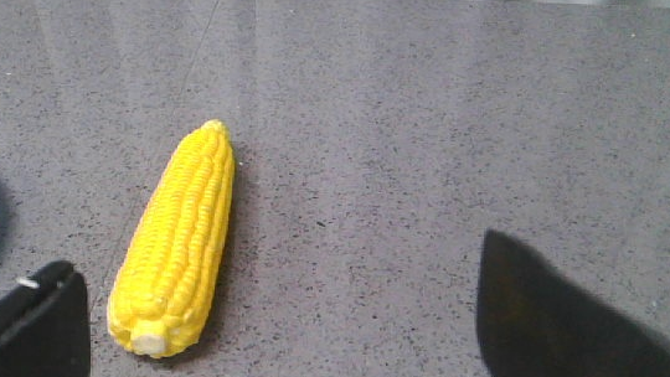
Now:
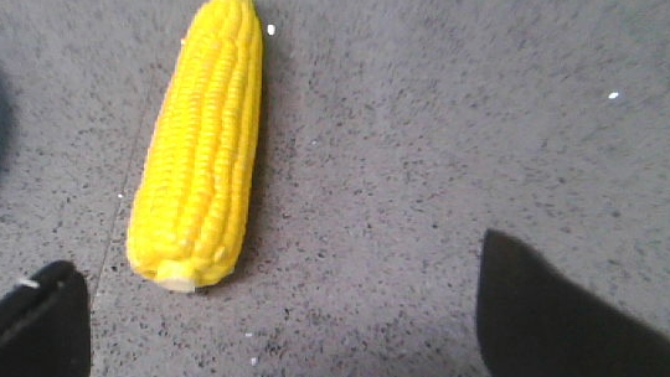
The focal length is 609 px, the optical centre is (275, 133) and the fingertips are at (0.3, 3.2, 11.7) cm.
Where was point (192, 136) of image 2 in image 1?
[173, 221]
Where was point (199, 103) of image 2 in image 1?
[180, 198]
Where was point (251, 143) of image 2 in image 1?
[221, 236]
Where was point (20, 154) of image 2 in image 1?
[14, 251]
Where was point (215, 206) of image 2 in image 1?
[188, 274]
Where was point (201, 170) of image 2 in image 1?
[178, 246]
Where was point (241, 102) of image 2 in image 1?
[215, 202]
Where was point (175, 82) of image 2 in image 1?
[160, 186]
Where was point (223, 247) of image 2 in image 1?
[192, 309]
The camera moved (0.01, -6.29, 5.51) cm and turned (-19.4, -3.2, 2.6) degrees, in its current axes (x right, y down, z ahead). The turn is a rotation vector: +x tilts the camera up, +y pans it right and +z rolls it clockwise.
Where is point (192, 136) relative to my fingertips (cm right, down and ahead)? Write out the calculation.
Match in image 1: (173, 221)
Lens distortion: small
Without the rotation = (173, 221) rotated by (19.4, 3.2, -2.6) degrees = (207, 17)
Disparity in y = 17 − 136 = -119 px
Pixels from centre = 17 − 133 = -116 px
Depth = (focal length × move down − pixels from centre × move ahead) / disparity = (609 × (-6.29) − (-116) × 5.51) / (-119) = (-3830.61 − (-639.16)) / (-119) = -3191.45 / (-119) = 26.8 cm
Right of the camera = (x − centre x) × depth / focal length = (192 − 275) × 26.8 / 609 = -3.7 cm
Down from the camera = (y − centre y) × depth / focal length = (136 − 133) × 26.8 / 609 = 0.1 cm
Offset = (right, down, depth) − fingertips = (-3.7, 0.1, 26.8) − (0.3, 3.2, 11.7) = (-4.0, -3.1, 15.1) cm
Between the fingers? no
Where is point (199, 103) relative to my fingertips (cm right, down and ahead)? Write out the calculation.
Match in image 1: (180, 198)
Lens distortion: small
Without the rotation = (180, 198) rotated by (19.4, 3.2, -2.6) degrees = (212, -7)
Disparity in y = -7 − 103 = -110 px
Pixels from centre = -7 − 133 = -140 px
Depth = (focal length × move down − pixels from centre × move ahead) / disparity = (609 × (-6.29) − (-140) × 5.51) / (-110) = (-3830.61 − (-771.4)) / (-110) = -3059.21 / (-110) = 27.8 cm
Right of the camera = (x − centre x) × depth / focal length = (199 − 275) × 27.8 / 609 = -3.5 cm
Down from the camera = (y − centre y) × depth / focal length = (103 − 133) × 27.8 / 609 = -1.4 cm
Offset = (right, down, depth) − fingertips = (-3.5, -1.4, 27.8) − (0.3, 3.2, 11.7) = (-3.8, -4.6, 16.1) cm
Between the fingers? no
